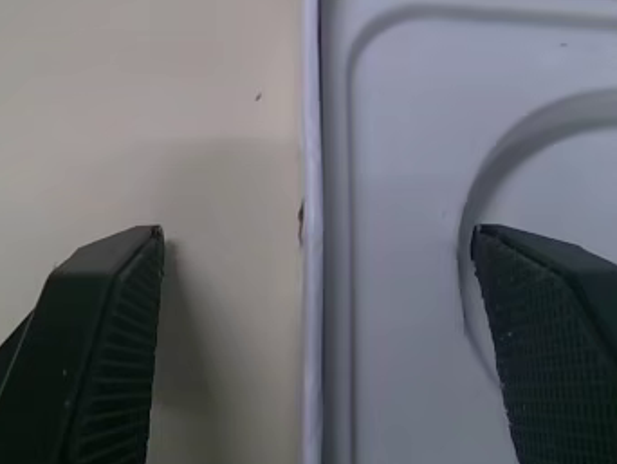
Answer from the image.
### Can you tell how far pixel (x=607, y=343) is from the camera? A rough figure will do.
It's roughly 3 in from the lens.

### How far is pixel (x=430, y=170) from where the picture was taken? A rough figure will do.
It's roughly 4 in from the lens.

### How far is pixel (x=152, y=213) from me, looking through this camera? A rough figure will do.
Depth: 4 in.

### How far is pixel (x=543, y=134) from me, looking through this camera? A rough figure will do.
Its depth is about 4 in.

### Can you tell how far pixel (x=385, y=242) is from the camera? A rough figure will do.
4 in.

